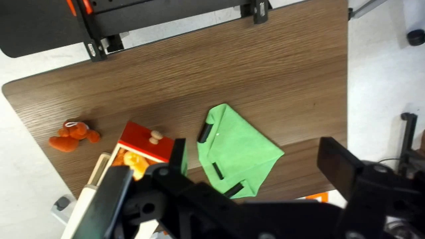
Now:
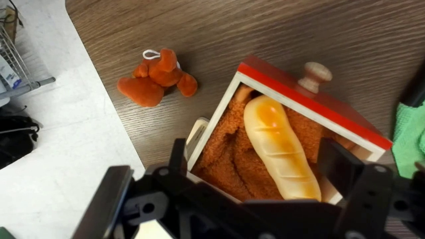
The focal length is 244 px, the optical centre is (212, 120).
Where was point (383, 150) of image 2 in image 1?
hidden
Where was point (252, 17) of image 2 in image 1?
[127, 104]
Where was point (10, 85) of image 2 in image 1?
out of view
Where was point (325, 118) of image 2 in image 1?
[155, 158]
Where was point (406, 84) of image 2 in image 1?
[199, 132]
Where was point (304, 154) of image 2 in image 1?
hidden
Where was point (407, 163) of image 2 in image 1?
[205, 165]
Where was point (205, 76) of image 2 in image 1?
[104, 131]
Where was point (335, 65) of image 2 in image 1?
[169, 125]
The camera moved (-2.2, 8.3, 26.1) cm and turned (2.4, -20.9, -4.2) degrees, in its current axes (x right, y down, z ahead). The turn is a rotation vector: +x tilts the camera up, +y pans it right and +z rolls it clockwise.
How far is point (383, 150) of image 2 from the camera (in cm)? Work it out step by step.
Same point in image 1: hidden, so can't triangulate
Depth ≈ 15.6 cm
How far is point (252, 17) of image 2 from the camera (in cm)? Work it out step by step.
Same point in image 1: (127, 104)
Lens distortion: small
Without the rotation = (127, 104) rotated by (-2.4, 20.9, 4.2) degrees = (220, 112)
Disparity in y = 112 - 17 = 95 px
Pixels from centre = 112 - 120 = -8 px
Depth = (focal length × move down - pixels from centre × move ahead) / disparity = (244 × 8.3 - (-8) × 26.1) / 95 = (2025.2 - (-208.8)) / 95 = 2234 / 95 = 23.5 cm
